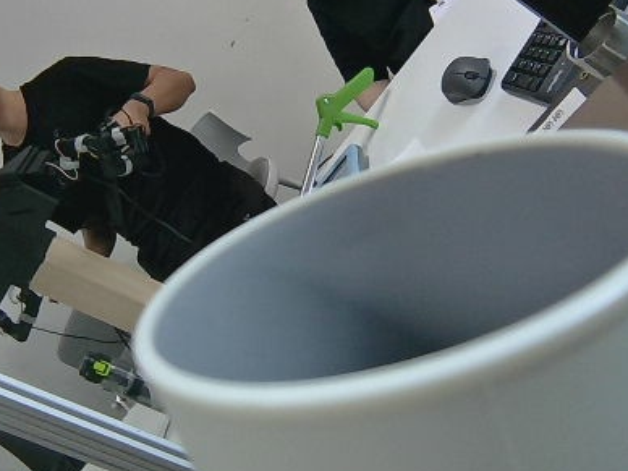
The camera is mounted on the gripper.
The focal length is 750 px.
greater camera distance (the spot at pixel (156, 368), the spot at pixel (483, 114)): spot at pixel (483, 114)
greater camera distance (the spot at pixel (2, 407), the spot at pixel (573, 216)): spot at pixel (2, 407)
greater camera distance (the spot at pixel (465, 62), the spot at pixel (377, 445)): spot at pixel (465, 62)
